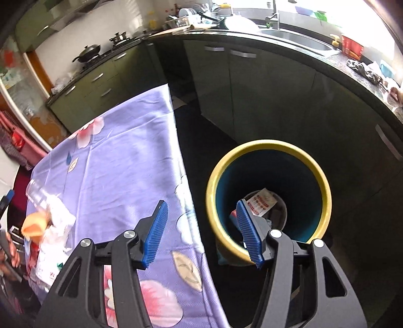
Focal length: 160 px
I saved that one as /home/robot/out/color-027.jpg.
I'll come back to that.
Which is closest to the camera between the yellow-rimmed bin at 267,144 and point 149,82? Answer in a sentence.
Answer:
Of the yellow-rimmed bin at 267,144 and point 149,82, the lower depth value goes to the yellow-rimmed bin at 267,144.
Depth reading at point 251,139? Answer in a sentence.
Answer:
Point 251,139 is at a depth of 85.8 centimeters.
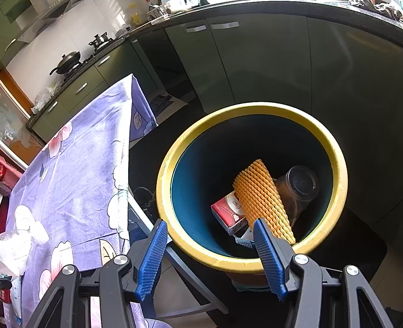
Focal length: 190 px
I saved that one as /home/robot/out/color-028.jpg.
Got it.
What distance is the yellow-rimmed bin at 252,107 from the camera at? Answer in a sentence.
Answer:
The distance from the camera to the yellow-rimmed bin at 252,107 comes out to 26.4 centimeters.
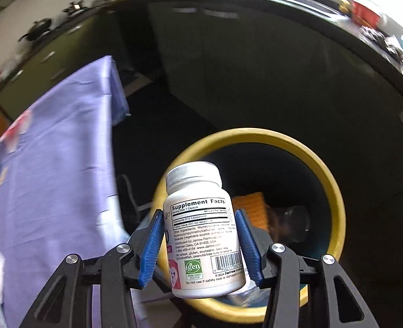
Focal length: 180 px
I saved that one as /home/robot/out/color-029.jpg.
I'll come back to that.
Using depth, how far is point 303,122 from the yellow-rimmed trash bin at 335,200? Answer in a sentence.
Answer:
Measured in 3D, the distance from point 303,122 to the yellow-rimmed trash bin at 335,200 is 35.7 centimeters.
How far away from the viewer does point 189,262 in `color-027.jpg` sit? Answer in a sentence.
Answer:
In camera coordinates, point 189,262 in `color-027.jpg` has a depth of 16.1 centimeters.
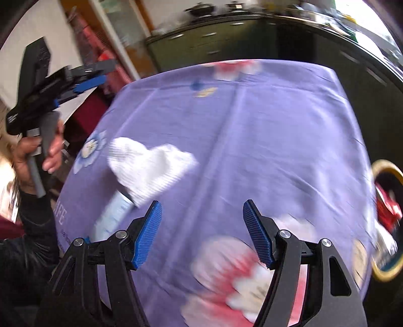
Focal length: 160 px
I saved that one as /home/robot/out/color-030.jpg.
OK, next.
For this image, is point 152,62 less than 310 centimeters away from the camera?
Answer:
Yes.
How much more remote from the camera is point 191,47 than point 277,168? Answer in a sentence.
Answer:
From the viewpoint, point 191,47 is farther than point 277,168 by approximately 113.4 centimeters.
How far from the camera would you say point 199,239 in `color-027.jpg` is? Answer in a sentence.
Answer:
Point 199,239 in `color-027.jpg` lies at roughly 17.5 centimeters from the camera.
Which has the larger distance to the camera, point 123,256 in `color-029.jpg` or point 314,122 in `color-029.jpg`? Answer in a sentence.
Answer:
Of point 123,256 in `color-029.jpg` and point 314,122 in `color-029.jpg`, the one with the larger depth is point 314,122 in `color-029.jpg`.
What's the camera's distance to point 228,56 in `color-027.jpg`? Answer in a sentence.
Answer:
Looking through the camera, point 228,56 in `color-027.jpg` is about 55.8 centimeters away.
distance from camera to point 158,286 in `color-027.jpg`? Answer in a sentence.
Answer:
The range from the camera to point 158,286 in `color-027.jpg` is 15.0 centimeters.
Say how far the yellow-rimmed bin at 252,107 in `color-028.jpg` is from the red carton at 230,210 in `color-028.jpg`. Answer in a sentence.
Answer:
The Euclidean distance from the yellow-rimmed bin at 252,107 in `color-028.jpg` to the red carton at 230,210 in `color-028.jpg` measures 16.5 centimeters.
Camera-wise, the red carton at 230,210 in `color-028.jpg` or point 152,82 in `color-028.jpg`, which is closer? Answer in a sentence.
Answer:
The red carton at 230,210 in `color-028.jpg` and point 152,82 in `color-028.jpg` differ in depth, and the closer of them is the red carton at 230,210 in `color-028.jpg`.
